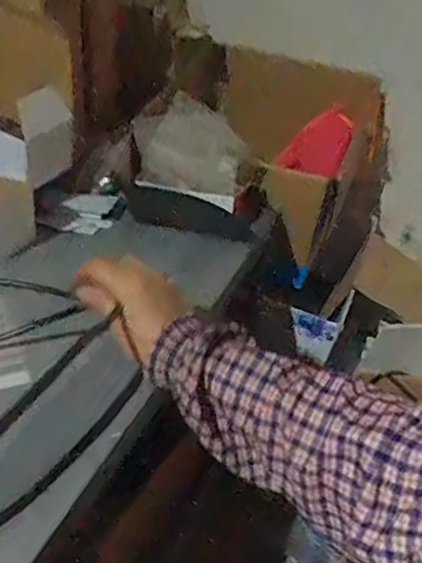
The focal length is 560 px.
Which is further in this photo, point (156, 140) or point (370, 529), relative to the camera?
point (156, 140)

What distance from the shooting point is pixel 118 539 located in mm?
492

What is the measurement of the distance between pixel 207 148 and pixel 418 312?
2.987ft

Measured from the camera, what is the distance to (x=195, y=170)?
0.95 m

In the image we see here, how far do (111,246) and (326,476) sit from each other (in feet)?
2.22

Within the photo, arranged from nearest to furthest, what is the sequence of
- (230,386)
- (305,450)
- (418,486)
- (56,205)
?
(418,486)
(305,450)
(230,386)
(56,205)

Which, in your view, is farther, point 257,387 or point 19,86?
point 19,86

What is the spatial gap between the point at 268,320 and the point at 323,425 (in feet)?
2.80

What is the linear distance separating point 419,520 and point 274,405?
0.405 feet

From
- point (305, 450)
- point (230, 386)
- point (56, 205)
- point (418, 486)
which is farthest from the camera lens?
point (56, 205)

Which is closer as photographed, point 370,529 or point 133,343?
point 370,529

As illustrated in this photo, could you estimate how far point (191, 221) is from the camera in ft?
3.28

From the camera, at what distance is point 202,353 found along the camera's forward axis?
43.4cm

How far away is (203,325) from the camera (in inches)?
18.73

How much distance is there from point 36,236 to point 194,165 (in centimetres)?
27.8

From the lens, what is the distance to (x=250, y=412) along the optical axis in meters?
0.42

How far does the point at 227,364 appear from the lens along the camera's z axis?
438 millimetres

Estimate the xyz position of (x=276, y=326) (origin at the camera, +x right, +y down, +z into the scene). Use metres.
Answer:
(0.146, 0.104, 1.253)

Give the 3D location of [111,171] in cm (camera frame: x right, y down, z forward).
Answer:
(-17.1, -18.1, 99.8)

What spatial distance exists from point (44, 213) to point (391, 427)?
0.71 metres

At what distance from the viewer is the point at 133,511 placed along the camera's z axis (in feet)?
1.63

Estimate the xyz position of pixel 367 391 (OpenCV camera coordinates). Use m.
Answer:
(0.115, 0.082, 0.406)

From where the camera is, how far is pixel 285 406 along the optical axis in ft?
1.31
